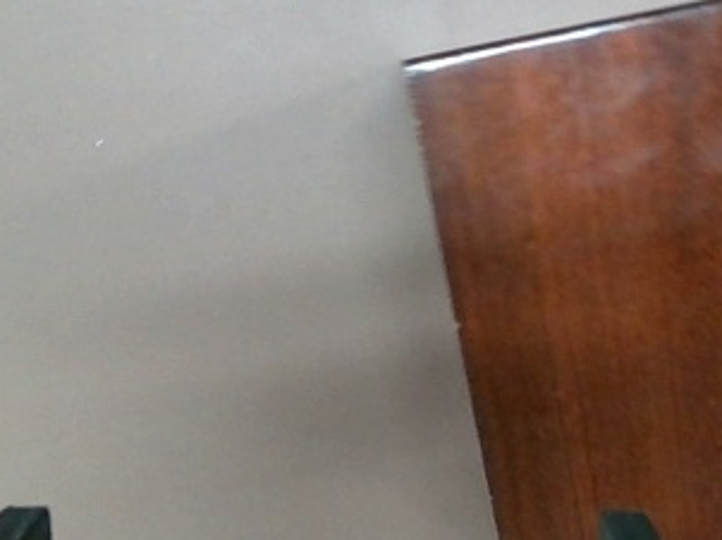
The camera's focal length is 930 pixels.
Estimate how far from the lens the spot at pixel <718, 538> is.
414 millimeters.
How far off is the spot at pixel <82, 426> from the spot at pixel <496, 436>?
338 millimeters.
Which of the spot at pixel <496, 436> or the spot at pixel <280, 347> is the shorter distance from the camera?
The spot at pixel <496, 436>.
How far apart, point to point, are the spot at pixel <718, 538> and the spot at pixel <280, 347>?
302 millimeters.
